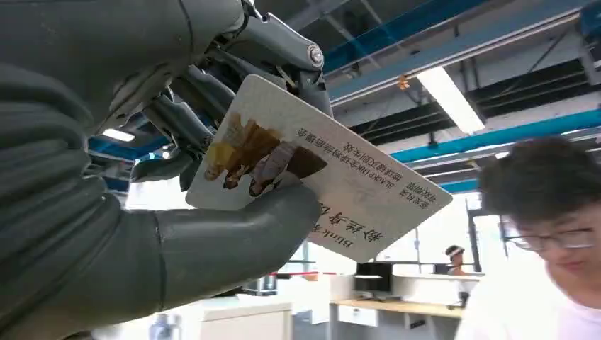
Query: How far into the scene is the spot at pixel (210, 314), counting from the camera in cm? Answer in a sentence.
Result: It's roughly 48.1 cm from the lens.
